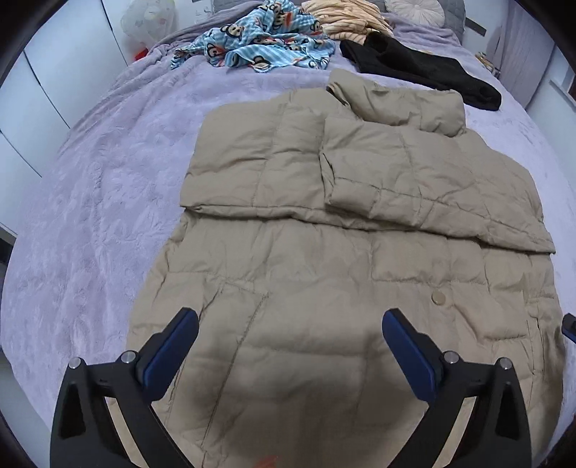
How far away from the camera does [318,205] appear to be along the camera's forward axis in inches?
7.77

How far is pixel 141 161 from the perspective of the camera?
0.927ft

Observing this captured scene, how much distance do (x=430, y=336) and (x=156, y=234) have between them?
0.29 metres

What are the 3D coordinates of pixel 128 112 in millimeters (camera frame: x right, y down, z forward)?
(-373, -309, 342)

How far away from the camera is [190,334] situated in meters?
0.10

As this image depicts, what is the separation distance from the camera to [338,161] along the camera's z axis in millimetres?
208

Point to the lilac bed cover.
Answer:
(100, 188)

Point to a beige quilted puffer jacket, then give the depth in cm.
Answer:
[323, 251], 18.8 cm

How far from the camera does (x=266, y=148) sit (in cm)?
21.8

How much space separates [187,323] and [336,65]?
0.56 metres

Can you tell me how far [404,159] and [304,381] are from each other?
0.760ft

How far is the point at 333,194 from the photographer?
0.19m

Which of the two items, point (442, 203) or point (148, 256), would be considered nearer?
point (442, 203)

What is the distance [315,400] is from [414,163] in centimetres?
24.1

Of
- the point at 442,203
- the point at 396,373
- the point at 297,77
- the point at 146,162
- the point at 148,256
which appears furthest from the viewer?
the point at 297,77

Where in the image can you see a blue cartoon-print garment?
(259, 47)

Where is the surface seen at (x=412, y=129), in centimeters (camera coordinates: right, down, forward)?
(15.9, -15.2, 22.9)

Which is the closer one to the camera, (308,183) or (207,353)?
(207,353)

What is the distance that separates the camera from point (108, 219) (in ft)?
0.78

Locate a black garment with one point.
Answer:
[420, 67]

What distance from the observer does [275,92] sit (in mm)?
322

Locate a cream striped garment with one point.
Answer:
[345,17]
